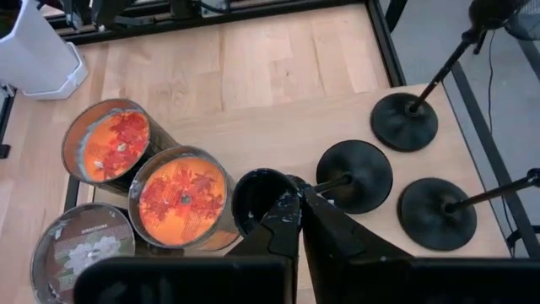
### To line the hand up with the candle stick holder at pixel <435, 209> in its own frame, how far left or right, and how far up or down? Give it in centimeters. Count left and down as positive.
(-13.8, 7.8)

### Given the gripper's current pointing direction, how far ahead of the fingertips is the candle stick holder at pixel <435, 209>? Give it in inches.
4.6

